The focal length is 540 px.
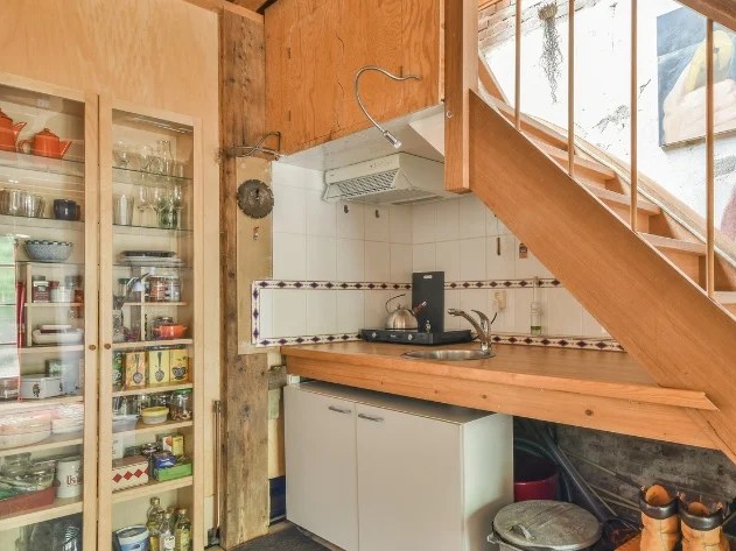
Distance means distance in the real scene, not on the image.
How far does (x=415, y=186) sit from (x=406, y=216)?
0.67 meters

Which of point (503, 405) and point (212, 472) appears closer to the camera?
point (503, 405)

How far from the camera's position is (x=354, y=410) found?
2.42 m

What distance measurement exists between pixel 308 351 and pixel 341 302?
0.52 m

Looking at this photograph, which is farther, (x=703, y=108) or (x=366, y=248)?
(x=366, y=248)

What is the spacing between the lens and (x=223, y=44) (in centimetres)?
289

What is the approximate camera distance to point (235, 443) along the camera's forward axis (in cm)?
272

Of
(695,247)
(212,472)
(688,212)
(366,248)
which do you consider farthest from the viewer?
(366,248)

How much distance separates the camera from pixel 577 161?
2.24 m

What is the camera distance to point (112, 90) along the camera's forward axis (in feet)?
8.33

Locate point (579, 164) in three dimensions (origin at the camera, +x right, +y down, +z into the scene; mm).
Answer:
(844, -437, 2088)

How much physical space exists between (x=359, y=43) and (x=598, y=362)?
1654 millimetres

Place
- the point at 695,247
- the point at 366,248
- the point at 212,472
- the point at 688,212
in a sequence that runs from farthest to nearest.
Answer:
the point at 366,248 > the point at 212,472 > the point at 688,212 > the point at 695,247

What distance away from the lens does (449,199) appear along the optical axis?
3.10 m

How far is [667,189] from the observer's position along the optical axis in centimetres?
222

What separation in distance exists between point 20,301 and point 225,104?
130 cm

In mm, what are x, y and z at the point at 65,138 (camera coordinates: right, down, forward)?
(-1198, -541, 2394)

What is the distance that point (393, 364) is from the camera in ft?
7.35

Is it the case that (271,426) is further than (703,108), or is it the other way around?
(271,426)

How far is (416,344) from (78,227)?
61.1 inches

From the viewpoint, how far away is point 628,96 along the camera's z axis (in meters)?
2.40

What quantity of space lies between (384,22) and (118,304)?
1610 millimetres

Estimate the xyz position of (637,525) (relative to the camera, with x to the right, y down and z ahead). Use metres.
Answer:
(1.06, 0.99, 1.93)
